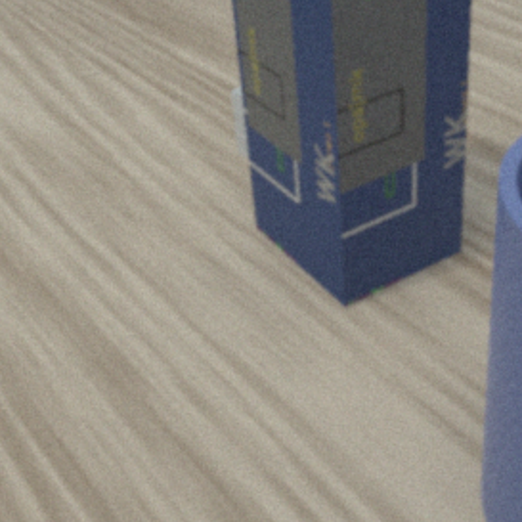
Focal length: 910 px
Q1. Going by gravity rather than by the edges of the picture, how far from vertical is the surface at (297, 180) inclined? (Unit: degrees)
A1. approximately 0 deg

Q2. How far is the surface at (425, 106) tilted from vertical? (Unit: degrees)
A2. approximately 0 deg

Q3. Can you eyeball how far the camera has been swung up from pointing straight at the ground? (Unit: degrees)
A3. approximately 53 deg

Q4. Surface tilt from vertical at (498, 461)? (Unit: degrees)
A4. approximately 1 deg

